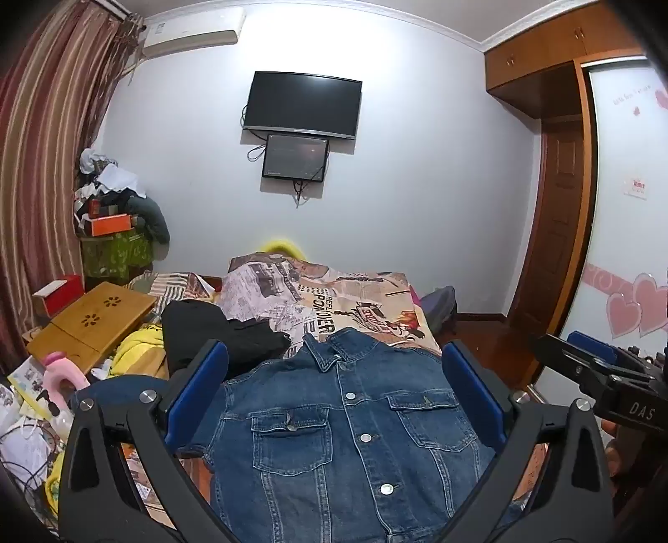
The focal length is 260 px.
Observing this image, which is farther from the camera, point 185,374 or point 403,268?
point 403,268

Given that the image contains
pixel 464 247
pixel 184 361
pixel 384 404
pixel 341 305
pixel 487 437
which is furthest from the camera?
pixel 464 247

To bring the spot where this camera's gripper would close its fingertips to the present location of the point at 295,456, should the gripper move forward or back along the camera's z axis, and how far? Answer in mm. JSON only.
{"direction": "forward", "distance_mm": 158}

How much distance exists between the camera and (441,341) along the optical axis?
1.732 meters

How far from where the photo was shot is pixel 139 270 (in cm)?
105.9

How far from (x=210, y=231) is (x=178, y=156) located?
610mm

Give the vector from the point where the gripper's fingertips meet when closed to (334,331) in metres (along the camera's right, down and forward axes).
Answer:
(-0.001, 0.123, 0.500)

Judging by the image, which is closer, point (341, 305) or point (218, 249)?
point (341, 305)

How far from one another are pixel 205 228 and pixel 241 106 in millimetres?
890

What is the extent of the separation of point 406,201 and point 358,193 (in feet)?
1.165

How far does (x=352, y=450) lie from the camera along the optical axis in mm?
298

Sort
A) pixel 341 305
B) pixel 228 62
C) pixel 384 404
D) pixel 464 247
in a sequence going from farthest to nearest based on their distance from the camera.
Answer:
pixel 464 247, pixel 228 62, pixel 341 305, pixel 384 404

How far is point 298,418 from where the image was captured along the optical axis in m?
0.361

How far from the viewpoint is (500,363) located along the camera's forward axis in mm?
1483

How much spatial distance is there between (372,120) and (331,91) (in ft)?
1.133

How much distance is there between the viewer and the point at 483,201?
178.1 cm

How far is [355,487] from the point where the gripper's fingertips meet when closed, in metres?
0.254

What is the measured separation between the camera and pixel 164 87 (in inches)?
48.78

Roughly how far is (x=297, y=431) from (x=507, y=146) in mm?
2422

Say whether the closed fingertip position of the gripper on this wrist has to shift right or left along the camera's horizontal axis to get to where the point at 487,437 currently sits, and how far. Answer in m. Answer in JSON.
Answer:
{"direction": "right", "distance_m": 0.055}

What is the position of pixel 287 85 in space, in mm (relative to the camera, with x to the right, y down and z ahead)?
(-309, -1192, 1332)

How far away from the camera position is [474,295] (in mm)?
2044

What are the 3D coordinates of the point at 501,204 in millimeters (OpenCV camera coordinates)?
(1420, -548, 1804)

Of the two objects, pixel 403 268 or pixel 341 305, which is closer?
pixel 341 305

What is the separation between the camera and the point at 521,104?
1430mm

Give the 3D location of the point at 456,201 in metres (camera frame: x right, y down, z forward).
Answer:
(0.928, -0.516, 1.757)

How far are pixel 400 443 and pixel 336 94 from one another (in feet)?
5.788
